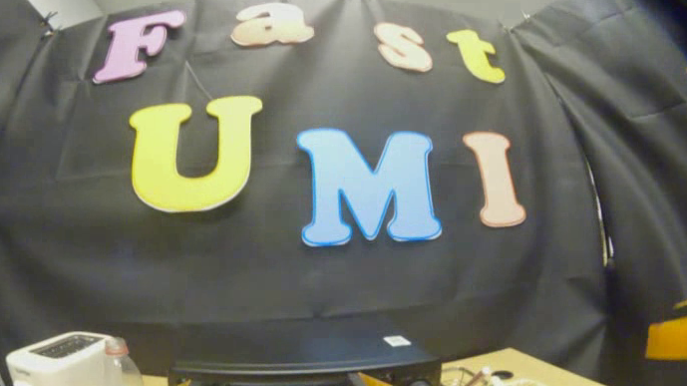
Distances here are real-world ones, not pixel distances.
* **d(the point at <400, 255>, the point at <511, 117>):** 73.8 cm
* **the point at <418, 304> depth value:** 74.3 cm
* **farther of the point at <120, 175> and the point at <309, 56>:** the point at <309, 56>
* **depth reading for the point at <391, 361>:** 35.1 cm
